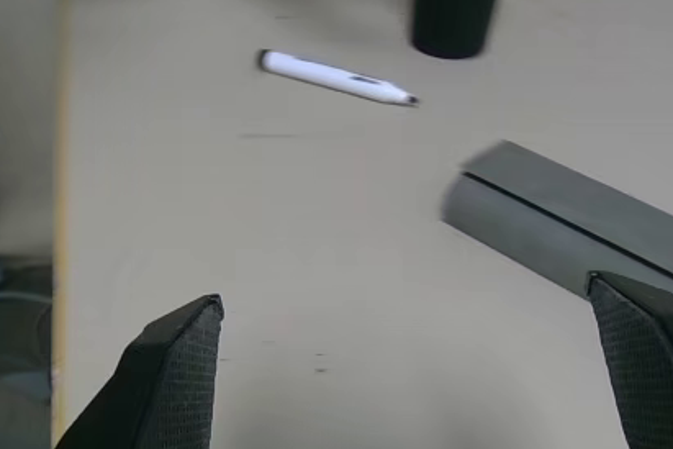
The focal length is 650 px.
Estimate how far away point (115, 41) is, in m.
0.456
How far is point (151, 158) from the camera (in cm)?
35.4
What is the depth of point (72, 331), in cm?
25.9
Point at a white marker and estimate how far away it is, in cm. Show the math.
Position in the image: (289, 66)
Edge pixels: (259, 58), (418, 100)
Span in the image = √((418 − 259)² + (100 − 58)²) = 164 px
Real span ≈ 11.3 cm
Depth = focal length × real span / span in the image = 650 × 11.3 / 164 = 44.8 cm
